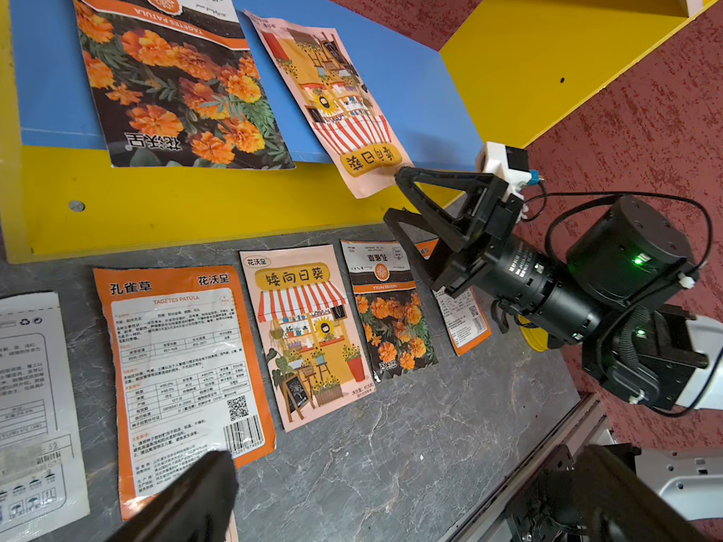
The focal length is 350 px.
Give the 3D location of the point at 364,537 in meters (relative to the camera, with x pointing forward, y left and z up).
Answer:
(0.347, -0.005, -0.238)

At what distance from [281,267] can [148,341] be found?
14.0 cm

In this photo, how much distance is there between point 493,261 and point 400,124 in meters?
0.202

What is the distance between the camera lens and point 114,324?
11.95 inches

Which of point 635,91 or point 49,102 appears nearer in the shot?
point 49,102

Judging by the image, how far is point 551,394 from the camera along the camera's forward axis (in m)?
0.622

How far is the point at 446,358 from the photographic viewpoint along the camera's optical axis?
0.500 metres

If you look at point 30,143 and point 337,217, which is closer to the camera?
point 30,143

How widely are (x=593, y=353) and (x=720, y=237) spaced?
20.04 inches

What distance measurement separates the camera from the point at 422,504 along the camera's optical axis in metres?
0.393

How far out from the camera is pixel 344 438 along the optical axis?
0.374 metres

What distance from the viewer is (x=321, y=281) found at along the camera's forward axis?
427 millimetres

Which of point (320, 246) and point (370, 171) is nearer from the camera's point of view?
point (370, 171)

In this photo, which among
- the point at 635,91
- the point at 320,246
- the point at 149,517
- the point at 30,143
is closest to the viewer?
the point at 149,517

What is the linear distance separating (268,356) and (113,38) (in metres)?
0.252

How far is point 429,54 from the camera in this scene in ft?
1.708

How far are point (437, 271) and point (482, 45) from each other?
1.174 ft

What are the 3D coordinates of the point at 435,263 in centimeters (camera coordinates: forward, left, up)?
(34.4, -7.4, 0.7)

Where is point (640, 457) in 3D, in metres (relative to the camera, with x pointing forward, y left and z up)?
(0.389, -0.332, -0.208)

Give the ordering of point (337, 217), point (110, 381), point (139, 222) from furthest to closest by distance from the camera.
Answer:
point (337, 217) → point (139, 222) → point (110, 381)

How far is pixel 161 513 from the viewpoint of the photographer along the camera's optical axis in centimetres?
7.8

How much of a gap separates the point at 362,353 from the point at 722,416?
663 millimetres

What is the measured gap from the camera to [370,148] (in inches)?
13.23
